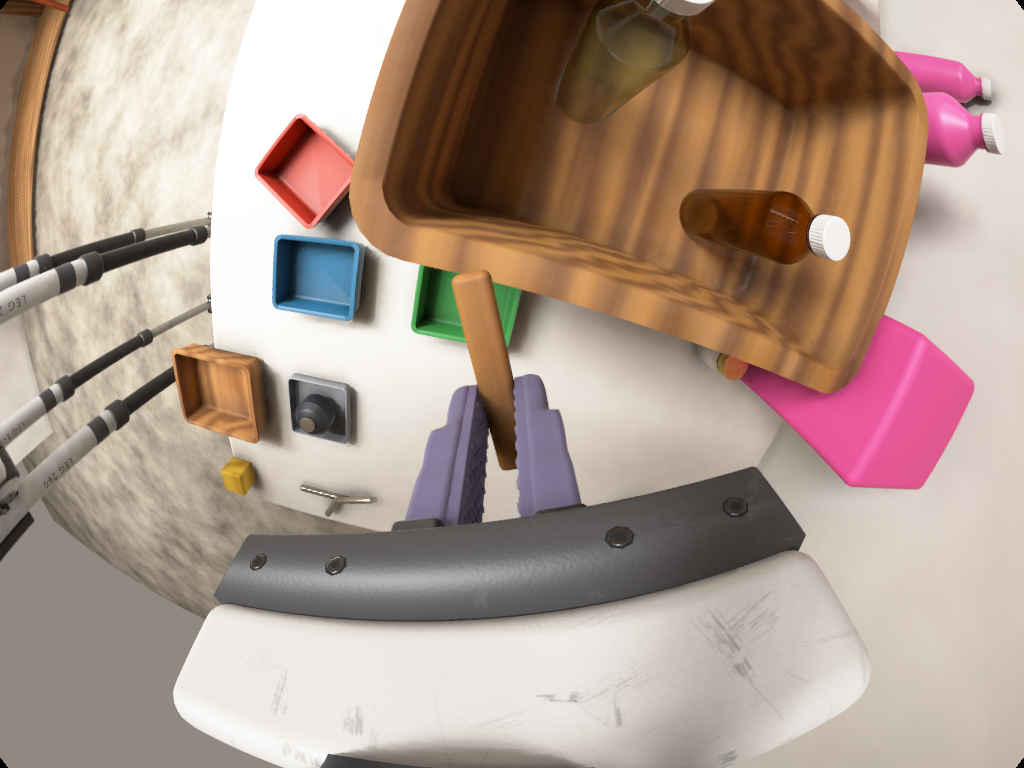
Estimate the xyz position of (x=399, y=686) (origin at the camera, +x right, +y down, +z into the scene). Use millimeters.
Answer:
(-15, 40, 38)

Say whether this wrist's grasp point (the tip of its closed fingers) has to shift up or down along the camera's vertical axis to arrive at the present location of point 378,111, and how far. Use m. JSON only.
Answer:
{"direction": "up", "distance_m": 0.169}

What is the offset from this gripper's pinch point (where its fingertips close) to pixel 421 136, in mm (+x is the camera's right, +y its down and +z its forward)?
(-59, -180, 70)

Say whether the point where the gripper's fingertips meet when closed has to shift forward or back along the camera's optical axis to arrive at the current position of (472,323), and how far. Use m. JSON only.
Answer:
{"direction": "back", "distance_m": 0.021}

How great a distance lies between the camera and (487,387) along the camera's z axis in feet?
0.469

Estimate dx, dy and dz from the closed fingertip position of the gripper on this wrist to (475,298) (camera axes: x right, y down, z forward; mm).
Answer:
(-8, -36, -25)

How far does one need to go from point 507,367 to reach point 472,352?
0.046 feet

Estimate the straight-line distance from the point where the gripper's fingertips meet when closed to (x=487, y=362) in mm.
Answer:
21

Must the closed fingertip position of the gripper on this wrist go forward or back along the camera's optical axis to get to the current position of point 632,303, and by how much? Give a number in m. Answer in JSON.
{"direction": "forward", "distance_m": 0.082}

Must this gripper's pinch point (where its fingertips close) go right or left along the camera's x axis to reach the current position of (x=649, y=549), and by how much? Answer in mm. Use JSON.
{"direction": "right", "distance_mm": 25}

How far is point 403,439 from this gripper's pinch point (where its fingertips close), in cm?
40.0

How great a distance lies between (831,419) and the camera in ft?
0.941

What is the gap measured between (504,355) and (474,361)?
0.037 ft

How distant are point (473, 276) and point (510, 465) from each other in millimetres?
80

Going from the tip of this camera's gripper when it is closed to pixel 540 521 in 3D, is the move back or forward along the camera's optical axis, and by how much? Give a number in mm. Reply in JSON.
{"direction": "back", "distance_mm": 90}

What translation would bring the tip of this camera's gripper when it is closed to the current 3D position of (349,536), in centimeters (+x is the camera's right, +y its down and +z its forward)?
(-2.8, 2.3, -8.6)

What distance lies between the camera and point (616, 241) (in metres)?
0.396

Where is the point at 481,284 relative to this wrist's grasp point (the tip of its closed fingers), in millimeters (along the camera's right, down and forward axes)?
(-6, -41, -27)

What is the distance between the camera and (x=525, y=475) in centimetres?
9.4

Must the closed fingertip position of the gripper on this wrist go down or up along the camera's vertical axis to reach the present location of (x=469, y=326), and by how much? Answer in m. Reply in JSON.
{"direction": "up", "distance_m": 0.027}
